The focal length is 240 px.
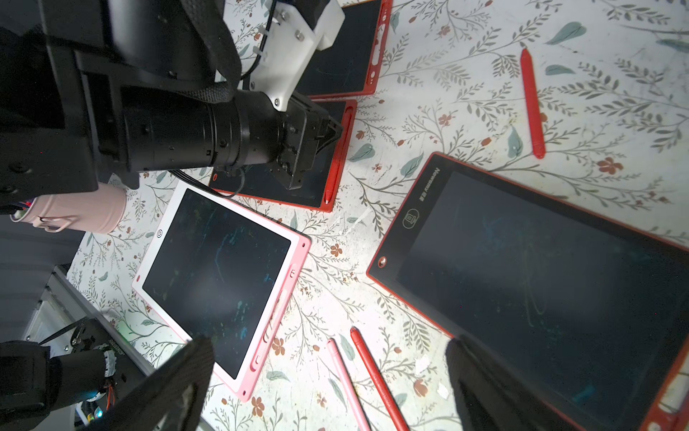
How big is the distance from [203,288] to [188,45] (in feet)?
0.99

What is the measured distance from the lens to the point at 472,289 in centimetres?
21.5

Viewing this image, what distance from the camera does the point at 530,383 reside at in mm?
186

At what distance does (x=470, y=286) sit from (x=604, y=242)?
0.10 meters

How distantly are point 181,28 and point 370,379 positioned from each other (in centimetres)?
28.0

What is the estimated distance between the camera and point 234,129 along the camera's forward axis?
0.17 m

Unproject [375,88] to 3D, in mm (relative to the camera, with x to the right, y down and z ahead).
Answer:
(54, -147, 309)

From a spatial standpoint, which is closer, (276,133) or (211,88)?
(211,88)

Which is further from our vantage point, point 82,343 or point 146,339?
point 82,343

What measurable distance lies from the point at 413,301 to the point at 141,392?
8.35 inches

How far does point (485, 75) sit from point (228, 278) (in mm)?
380

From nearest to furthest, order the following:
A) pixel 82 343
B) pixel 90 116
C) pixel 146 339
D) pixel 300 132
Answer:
1. pixel 90 116
2. pixel 300 132
3. pixel 146 339
4. pixel 82 343

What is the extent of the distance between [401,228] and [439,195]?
0.05m

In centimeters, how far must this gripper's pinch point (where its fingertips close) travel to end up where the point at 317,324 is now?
18.3

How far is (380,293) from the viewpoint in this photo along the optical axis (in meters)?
0.25

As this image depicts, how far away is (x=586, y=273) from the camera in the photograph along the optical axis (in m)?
0.19

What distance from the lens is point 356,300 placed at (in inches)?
10.08

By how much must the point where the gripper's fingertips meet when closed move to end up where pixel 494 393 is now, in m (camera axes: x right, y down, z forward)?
(0.046, -0.002, -0.026)

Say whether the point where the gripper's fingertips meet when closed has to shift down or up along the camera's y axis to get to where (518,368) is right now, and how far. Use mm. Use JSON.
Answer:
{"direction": "down", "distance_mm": 65}

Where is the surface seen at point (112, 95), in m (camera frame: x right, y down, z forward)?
(-0.109, -0.053, 0.119)

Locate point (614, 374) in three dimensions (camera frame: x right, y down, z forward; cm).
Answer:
(19.8, 10.7, 17.1)

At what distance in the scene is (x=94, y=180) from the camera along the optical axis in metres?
0.12

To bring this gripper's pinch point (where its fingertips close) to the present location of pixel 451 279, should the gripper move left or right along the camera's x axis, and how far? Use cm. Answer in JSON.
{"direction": "right", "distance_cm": 10.8}

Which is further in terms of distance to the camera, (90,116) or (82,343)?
(82,343)

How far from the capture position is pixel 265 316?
288 mm

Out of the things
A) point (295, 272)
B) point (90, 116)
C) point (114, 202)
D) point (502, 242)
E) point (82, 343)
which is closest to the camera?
point (90, 116)

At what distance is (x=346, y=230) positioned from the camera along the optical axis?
27.9cm
